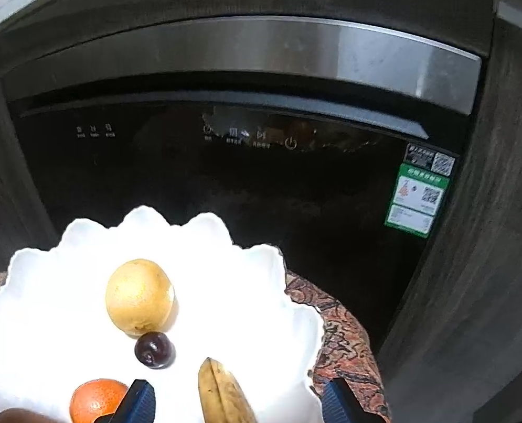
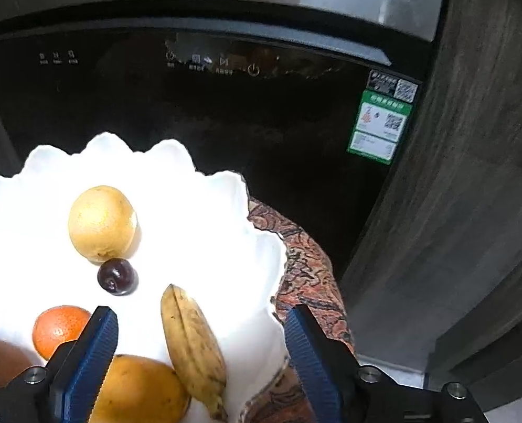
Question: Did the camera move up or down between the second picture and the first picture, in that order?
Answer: up

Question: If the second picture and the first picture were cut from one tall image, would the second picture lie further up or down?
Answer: down

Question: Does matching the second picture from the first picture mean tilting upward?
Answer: no

